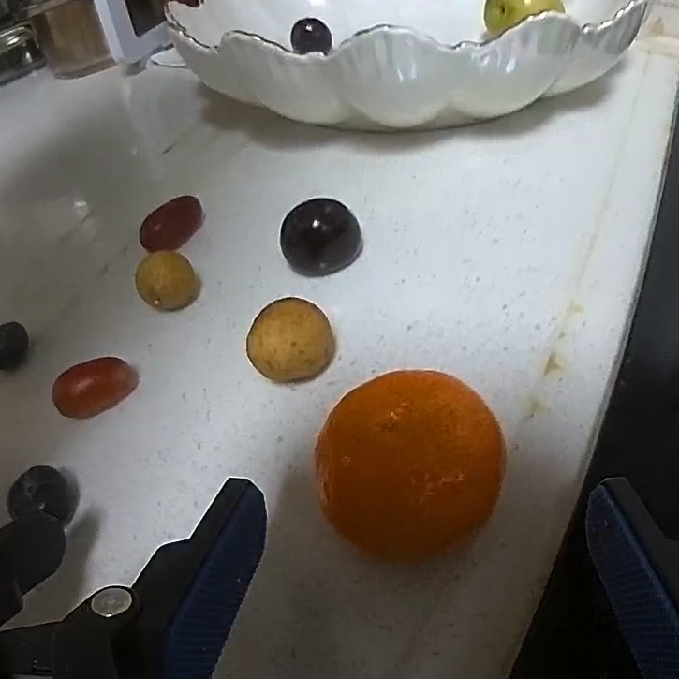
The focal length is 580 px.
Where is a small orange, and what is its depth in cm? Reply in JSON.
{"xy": [409, 455], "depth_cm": 11.8}
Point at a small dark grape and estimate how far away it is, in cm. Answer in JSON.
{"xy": [4, 349], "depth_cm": 18.1}
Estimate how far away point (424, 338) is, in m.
0.185
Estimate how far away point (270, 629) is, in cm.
12.4
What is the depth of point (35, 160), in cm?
32.0
